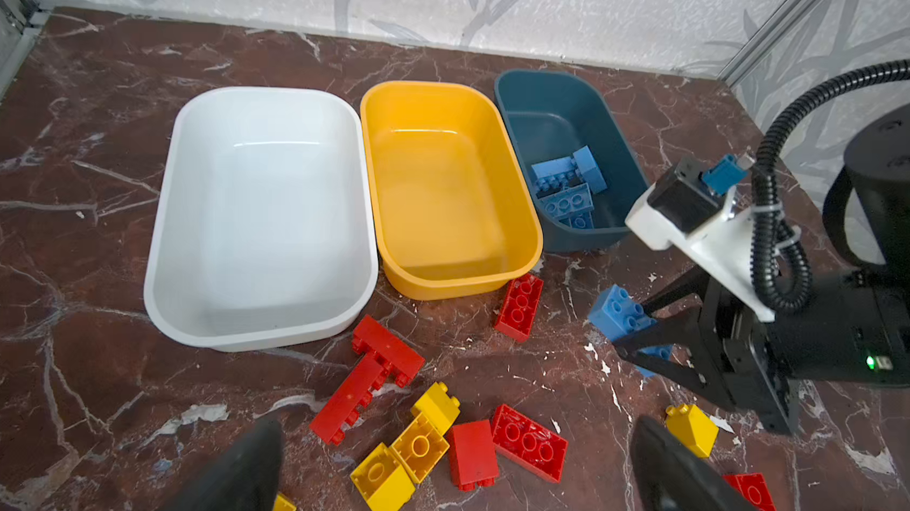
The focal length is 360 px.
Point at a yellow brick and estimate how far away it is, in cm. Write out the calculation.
Position in the image: (384, 484)
Opposite edges: (362, 461), (402, 505)
Span in the image = sqrt((402 - 362)**2 + (505 - 461)**2) = 59 px
Physical span ~ 4.3 cm
Distance = focal length * physical span / span in the image = 360 * 4.3 / 59 = 26.2 cm
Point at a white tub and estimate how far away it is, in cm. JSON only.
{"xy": [261, 271], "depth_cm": 34.4}
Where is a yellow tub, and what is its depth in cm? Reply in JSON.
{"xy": [459, 238], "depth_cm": 41.2}
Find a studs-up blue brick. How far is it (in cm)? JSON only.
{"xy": [588, 169], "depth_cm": 44.4}
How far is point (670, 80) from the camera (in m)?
0.708
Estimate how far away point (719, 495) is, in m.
0.067
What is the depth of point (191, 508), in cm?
6.6
